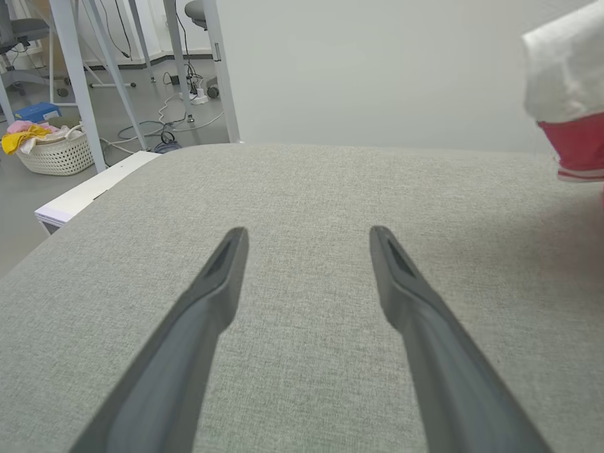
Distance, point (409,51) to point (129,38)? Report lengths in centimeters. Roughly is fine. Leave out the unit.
254
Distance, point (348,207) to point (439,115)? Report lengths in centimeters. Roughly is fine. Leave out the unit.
43
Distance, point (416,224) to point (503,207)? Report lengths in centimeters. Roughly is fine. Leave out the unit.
9
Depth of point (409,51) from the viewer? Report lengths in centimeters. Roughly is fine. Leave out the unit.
54
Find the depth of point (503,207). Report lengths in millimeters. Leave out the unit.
280
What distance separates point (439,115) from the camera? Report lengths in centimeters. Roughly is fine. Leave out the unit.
60
